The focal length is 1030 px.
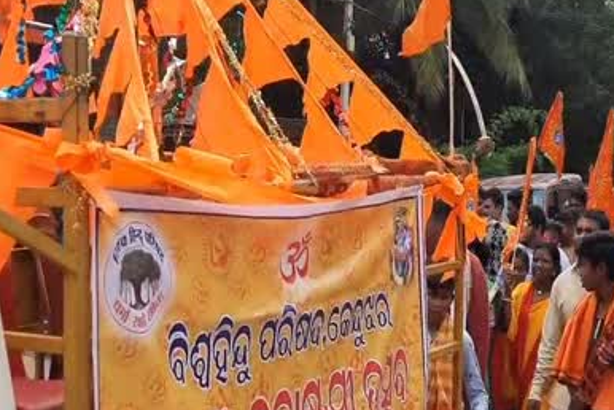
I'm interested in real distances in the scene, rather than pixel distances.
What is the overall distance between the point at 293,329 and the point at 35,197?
2.83 feet

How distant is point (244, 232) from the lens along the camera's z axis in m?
2.32

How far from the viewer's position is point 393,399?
9.99ft

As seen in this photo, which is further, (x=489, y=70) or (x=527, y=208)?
(x=489, y=70)

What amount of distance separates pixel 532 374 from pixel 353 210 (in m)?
3.47

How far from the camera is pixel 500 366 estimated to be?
6.34m

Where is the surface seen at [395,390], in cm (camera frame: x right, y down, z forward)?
(27, 56, 307)

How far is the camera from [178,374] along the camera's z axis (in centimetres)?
210

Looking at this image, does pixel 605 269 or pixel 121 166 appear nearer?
pixel 121 166

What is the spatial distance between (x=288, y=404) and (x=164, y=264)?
2.00 feet

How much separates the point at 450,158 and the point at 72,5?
1.44m

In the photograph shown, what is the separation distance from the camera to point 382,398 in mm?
2976

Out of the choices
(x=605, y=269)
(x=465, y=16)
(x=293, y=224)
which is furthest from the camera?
(x=465, y=16)

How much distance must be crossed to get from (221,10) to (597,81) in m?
22.4

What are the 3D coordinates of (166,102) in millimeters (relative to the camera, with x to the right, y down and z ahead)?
(-455, -331, 3394)

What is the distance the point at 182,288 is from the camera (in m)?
2.12

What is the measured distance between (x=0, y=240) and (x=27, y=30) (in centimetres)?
215

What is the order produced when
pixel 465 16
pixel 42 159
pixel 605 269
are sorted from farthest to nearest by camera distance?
pixel 465 16, pixel 605 269, pixel 42 159

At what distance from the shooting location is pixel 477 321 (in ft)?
19.1

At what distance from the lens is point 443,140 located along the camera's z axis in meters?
24.4

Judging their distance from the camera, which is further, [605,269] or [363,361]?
[605,269]

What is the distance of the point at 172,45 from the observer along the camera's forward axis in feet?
13.2

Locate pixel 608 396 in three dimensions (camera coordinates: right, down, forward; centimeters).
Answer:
(129, 82, 434)
